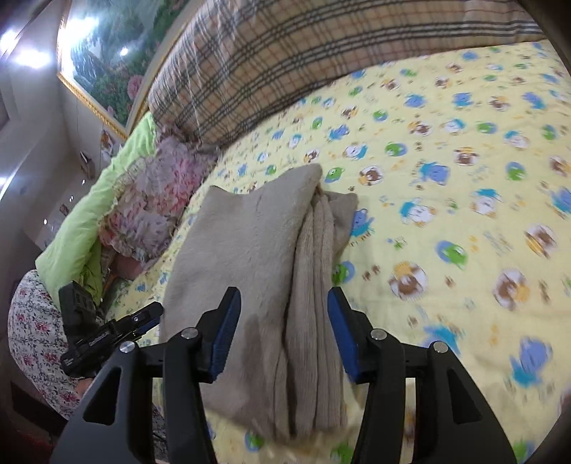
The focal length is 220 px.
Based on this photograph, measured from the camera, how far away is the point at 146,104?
819 millimetres

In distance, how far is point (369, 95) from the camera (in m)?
0.284

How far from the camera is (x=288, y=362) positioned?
0.440 ft

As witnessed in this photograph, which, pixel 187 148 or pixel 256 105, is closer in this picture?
pixel 256 105

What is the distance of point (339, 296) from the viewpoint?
105 mm

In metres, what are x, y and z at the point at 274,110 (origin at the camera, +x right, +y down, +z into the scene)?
(-0.022, -0.308, 0.476)

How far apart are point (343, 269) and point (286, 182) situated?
4.39 inches

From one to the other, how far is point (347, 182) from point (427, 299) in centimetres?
16.5

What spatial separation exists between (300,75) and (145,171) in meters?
0.523

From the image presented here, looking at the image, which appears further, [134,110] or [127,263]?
[134,110]

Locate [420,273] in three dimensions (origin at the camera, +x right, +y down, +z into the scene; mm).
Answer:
(110, 30, 151)

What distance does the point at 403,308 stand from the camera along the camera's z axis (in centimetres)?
14.6

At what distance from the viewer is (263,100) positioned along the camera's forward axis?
18.03 inches

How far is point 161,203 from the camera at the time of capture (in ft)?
1.880

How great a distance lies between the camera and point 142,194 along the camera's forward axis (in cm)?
55.9

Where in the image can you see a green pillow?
(92,203)

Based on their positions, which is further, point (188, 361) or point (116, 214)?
point (116, 214)

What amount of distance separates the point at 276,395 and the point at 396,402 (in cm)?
10.2
